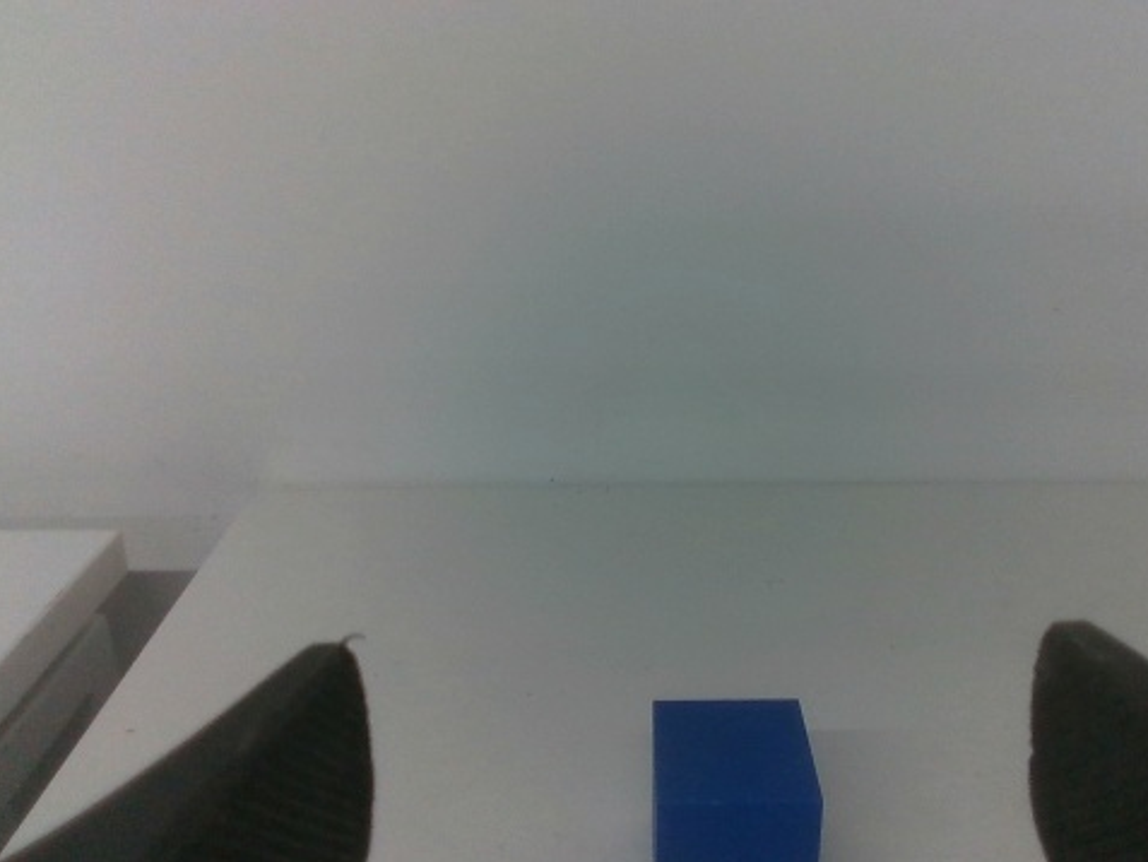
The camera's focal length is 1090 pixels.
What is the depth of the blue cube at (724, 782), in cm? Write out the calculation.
Physical size ≈ 5.0 cm
Opposite edges: (653, 782), (817, 782)
Apparent size = 817 - 653 = 164 px
Depth = focal length × physical size / apparent size = 1090 × 5.0 / 164 = 33.2 cm
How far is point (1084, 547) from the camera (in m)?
0.581
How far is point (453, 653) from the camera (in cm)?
48.6
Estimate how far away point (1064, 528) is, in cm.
59.8
